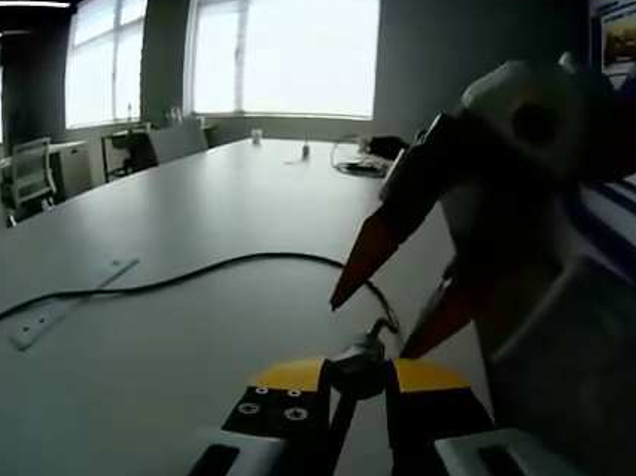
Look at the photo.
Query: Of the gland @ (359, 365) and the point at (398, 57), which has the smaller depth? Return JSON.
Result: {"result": "gland @ (359, 365)"}
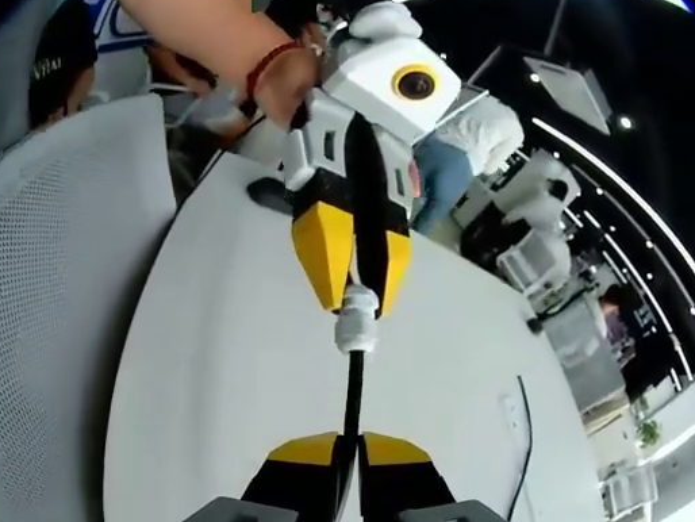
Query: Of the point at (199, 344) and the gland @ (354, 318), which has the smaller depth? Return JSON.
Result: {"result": "gland @ (354, 318)"}
